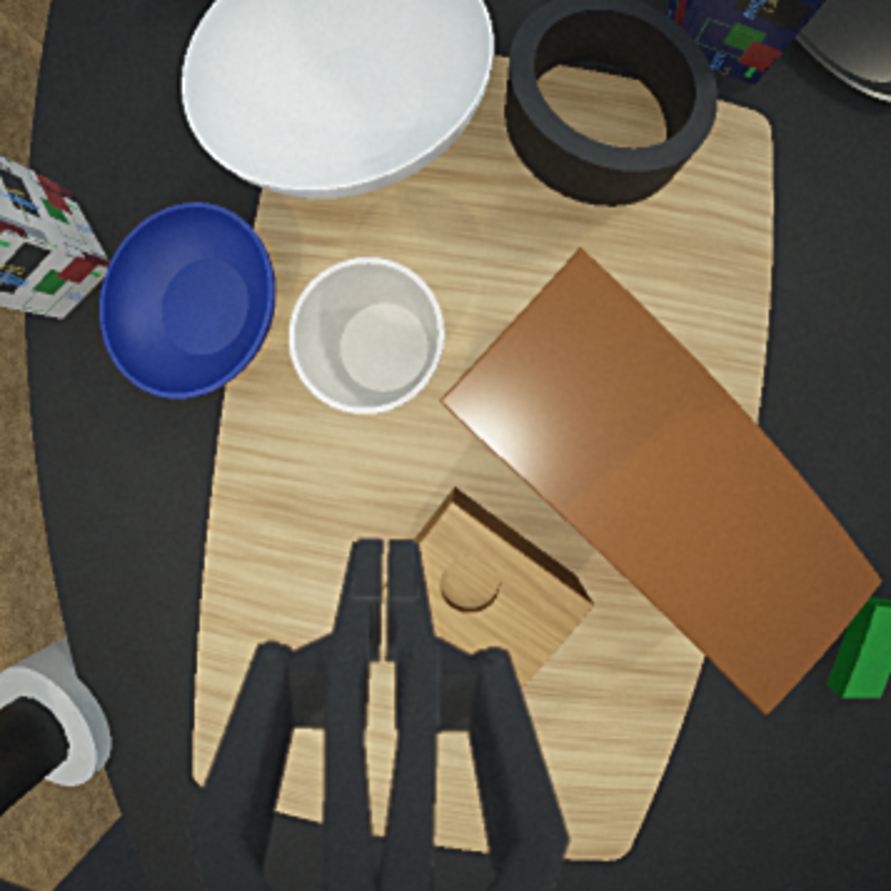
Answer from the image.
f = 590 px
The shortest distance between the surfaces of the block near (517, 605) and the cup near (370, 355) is 4.4 cm.
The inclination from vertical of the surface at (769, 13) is 0 degrees.
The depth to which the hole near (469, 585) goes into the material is 0.7 cm.
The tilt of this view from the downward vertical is 5 degrees.
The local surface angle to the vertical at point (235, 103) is 39 degrees.
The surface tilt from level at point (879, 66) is 0 degrees.
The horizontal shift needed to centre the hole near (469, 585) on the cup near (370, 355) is 10.9 cm.
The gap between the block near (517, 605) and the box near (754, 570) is 1.9 cm.
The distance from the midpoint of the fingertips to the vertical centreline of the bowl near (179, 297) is 14.8 cm.
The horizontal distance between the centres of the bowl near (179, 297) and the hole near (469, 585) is 18.4 cm.
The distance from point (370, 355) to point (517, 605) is 13.1 cm.
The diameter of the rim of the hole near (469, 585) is 2.5 cm.
